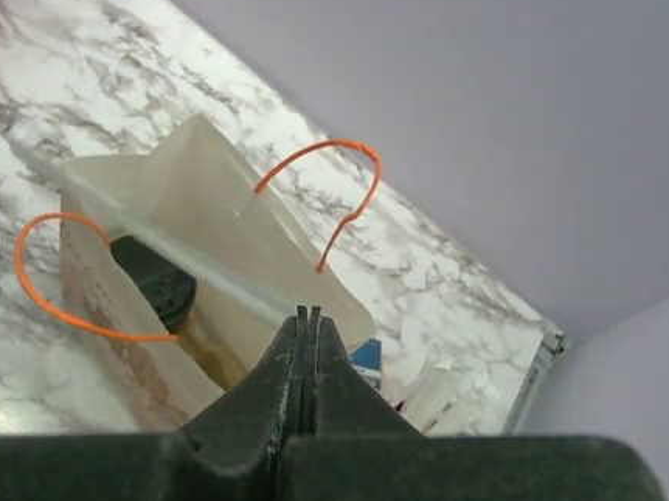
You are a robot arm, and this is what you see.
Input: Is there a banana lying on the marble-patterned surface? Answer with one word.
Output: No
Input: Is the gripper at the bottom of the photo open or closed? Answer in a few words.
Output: Closed, or very nearly so
Input: Estimate the distance that separates the surface at x=199, y=55 and the spot seen at x=163, y=239. (in centimeters) No need to be exact. Leave out the unit.
Output: 43
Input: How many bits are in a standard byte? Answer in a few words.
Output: Eight bits
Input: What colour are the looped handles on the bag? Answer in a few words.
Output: Orange
Input: The surface at x=14, y=179 is how far from the surface at x=148, y=376 in centimeters? No need to be exact. Leave out the unit.
Output: 32
Input: Can you see whether the surface at x=570, y=290 or the surface at x=14, y=179 is farther from the camera?
Output: surface at x=570, y=290
